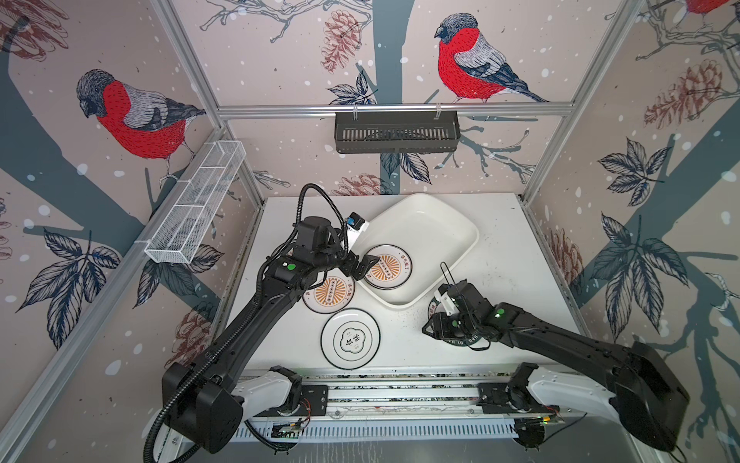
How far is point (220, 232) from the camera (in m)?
1.00
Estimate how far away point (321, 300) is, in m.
0.93
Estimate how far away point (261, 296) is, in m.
0.49
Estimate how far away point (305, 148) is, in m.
1.09
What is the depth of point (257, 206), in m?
1.27
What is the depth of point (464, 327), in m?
0.70
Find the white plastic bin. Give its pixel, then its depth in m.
(436, 237), 1.069 m
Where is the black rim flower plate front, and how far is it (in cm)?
(350, 339), 85.0 cm
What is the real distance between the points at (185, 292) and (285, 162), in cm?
58.4
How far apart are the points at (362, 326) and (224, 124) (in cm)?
82.3
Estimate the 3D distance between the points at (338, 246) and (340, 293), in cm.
33.5
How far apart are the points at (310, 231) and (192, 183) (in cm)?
46.6
